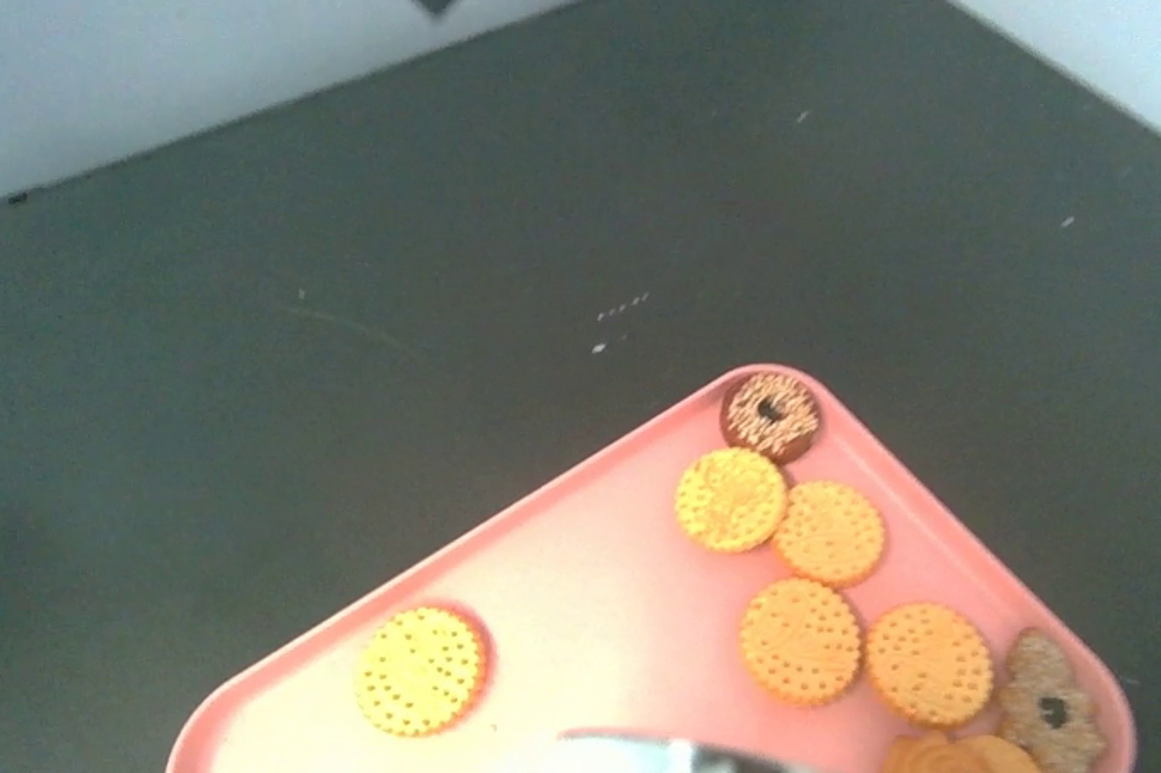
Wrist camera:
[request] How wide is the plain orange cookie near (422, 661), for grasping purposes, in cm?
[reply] 4.7 centimeters
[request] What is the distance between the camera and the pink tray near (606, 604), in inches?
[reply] 11.9 inches
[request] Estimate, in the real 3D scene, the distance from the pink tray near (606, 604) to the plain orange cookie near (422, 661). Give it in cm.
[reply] 7.4 centimeters
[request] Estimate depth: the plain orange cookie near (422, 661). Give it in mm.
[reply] 279 millimeters
